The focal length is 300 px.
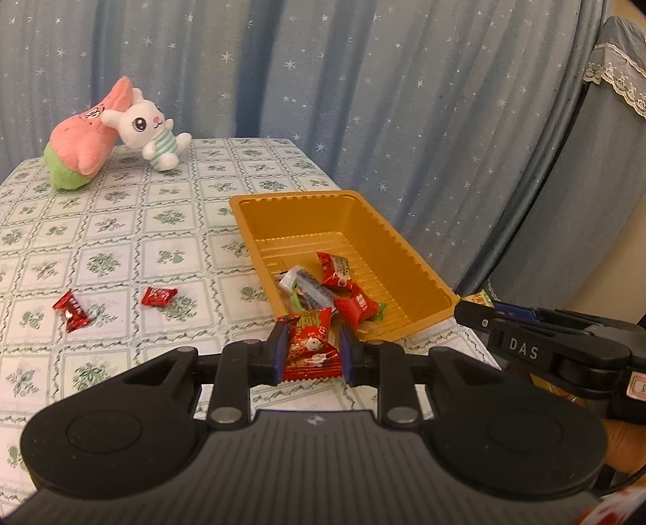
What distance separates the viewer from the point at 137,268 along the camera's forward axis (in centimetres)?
34.9

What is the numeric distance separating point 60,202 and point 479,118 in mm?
1262

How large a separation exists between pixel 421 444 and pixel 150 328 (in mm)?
318

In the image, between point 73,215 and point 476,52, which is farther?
point 476,52

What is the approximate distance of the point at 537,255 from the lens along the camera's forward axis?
0.929 metres

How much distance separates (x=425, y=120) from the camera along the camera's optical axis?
0.816 meters

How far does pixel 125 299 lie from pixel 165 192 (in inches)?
9.83

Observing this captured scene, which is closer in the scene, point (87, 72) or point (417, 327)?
point (417, 327)

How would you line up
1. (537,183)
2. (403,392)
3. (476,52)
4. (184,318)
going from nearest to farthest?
(403,392)
(184,318)
(476,52)
(537,183)

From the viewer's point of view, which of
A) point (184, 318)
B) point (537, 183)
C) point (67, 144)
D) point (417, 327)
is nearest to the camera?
point (417, 327)

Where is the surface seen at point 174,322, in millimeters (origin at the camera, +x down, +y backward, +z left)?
(75, -306, 156)

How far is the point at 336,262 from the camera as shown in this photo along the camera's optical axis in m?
0.390

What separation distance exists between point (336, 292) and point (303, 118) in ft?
2.068

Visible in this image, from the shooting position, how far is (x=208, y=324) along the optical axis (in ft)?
1.036

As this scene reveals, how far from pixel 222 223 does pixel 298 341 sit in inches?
13.79

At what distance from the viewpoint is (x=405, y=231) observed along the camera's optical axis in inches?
49.57

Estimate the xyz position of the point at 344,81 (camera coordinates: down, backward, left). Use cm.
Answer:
(-52.3, -79.9, -9.0)

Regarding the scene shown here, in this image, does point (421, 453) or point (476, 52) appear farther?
point (476, 52)

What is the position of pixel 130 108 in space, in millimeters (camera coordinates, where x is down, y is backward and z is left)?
(-285, -453, 356)

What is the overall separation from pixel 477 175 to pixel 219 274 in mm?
1081

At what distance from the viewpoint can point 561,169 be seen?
0.807 meters

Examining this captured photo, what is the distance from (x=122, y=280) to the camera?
1.079 feet

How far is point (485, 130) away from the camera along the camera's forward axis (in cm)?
93.8
